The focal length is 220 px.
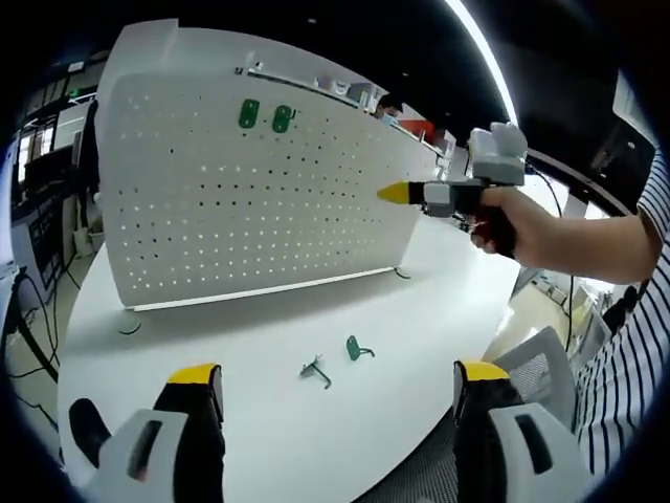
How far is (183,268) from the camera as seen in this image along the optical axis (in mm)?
294

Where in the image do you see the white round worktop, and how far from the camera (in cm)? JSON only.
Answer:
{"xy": [419, 304], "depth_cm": 51.7}

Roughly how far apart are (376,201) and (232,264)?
32.5 cm

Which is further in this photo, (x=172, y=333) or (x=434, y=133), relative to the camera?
(x=434, y=133)

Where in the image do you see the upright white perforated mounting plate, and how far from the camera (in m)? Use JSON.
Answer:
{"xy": [262, 198], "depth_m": 0.324}

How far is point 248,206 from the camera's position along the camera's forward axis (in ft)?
1.043

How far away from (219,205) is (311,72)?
3.057 meters

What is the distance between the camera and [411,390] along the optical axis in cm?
28.5

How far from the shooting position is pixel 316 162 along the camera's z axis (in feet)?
1.144

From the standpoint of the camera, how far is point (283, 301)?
41.4 cm

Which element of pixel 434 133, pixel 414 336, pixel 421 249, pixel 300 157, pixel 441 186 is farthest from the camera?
pixel 434 133

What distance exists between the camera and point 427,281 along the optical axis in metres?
0.649

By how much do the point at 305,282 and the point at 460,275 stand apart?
627mm

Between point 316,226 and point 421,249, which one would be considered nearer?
point 316,226

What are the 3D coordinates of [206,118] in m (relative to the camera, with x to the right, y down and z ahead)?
(-0.172, -0.188, 0.211)

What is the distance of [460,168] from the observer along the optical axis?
4.511 m

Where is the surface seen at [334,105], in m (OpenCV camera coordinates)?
(-0.003, -0.260, 0.304)

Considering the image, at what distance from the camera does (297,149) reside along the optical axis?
12.39 inches

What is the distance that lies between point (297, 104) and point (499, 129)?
278mm
